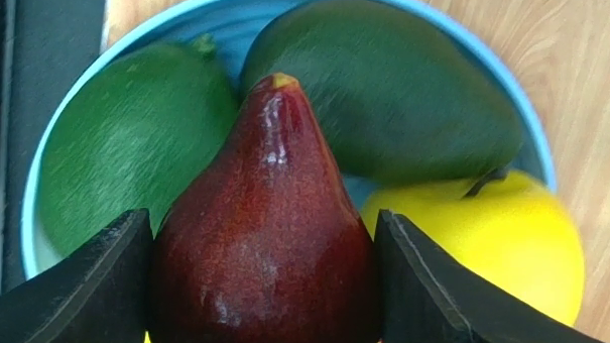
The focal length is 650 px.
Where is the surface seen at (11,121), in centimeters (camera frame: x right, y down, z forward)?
(-11.4, -1.9, 24.5)

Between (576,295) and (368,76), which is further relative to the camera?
(576,295)

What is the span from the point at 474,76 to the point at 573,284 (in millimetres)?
75

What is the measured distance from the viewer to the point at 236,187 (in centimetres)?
12.7

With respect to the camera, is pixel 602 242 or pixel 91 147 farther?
pixel 602 242

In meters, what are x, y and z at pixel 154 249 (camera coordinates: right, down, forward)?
(-0.032, 0.016, 0.136)

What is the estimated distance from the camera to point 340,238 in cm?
12.8

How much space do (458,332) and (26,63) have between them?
0.208 m

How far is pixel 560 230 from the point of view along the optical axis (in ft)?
0.711

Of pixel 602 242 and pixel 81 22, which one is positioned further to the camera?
pixel 602 242

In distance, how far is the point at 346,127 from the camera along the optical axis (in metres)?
0.195

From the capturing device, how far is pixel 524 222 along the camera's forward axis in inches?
8.30

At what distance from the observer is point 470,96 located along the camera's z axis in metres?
0.206

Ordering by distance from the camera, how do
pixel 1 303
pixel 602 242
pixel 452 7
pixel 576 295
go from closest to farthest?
pixel 1 303
pixel 576 295
pixel 452 7
pixel 602 242

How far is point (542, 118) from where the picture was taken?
267 millimetres

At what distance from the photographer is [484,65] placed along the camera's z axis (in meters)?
0.252

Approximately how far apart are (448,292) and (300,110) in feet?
0.164

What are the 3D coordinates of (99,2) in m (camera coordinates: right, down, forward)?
(-0.076, -0.062, 0.233)

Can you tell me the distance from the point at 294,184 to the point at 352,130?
0.238ft

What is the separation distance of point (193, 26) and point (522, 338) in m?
0.177

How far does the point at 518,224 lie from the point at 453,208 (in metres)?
0.021

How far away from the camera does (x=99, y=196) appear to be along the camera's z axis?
7.50 inches

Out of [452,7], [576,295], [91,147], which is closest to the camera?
[91,147]
